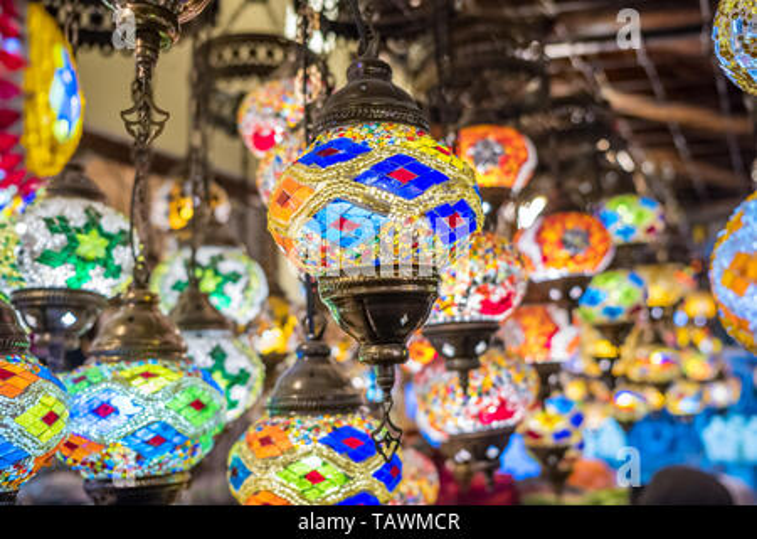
Please estimate the real-world length of the blue mosaic lamp near (375,211), taking its longest visible dimension. Give it in metres. Reply in plain English. The maximum extent of the blue mosaic lamp near (375,211) is roughly 0.30 m.
Does the globe-shaped lamp near (140,408) measure less than 0.23 m from side to side? Yes.
From this photo, how wide is the blue mosaic lamp near (375,211) (metres)? Reply in plain English. The real-world width of the blue mosaic lamp near (375,211) is close to 0.15 m.
Determine whether the lamp's metal cap near (369,100) is narrower than 0.04 m. No.
